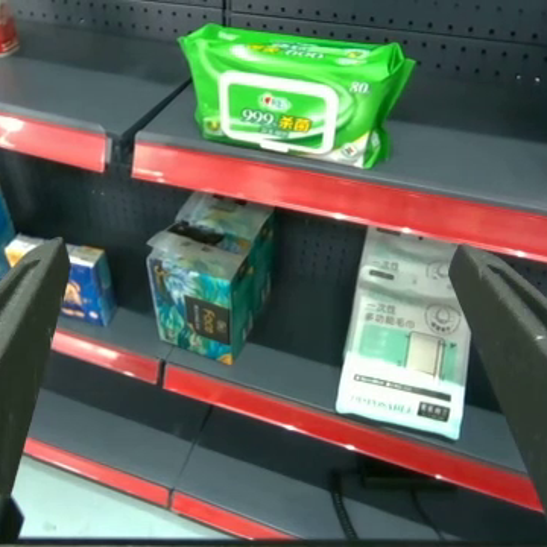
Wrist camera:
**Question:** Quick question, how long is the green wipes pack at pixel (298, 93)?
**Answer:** Approx. 18.6 centimetres.

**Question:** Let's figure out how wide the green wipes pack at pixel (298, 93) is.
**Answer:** Approx. 10.6 centimetres.

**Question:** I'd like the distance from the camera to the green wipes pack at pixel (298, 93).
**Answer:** Approx. 44.9 centimetres.

